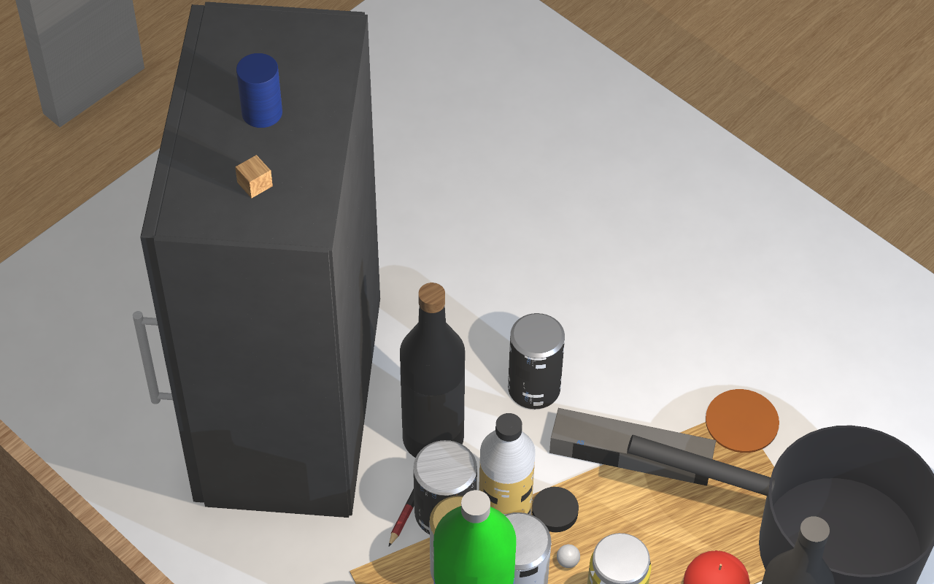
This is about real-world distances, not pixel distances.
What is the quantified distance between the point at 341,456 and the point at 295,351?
21.3 cm

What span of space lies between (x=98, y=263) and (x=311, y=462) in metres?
0.499

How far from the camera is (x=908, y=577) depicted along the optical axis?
2.302 meters

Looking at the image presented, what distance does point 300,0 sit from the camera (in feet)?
12.540

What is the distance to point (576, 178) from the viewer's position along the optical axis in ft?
9.014

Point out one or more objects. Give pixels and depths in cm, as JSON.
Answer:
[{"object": "pot", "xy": [840, 490], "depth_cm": 245.7}, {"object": "box", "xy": [614, 442], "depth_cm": 245.5}]

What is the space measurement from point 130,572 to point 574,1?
2.036 meters

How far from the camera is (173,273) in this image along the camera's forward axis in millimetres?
2059

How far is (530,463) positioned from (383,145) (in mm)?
633

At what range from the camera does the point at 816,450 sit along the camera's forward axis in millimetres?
2408

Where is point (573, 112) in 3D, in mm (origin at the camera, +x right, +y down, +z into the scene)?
(148, -250, 2817)

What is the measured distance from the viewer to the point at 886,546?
2.412m

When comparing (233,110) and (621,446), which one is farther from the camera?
(621,446)

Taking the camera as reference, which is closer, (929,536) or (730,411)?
(929,536)

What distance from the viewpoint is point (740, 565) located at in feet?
7.649

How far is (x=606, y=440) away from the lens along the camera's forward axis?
245.7 cm

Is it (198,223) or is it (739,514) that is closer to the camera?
(198,223)

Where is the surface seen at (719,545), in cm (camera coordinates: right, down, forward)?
(30.0, 30.2, 241.5)
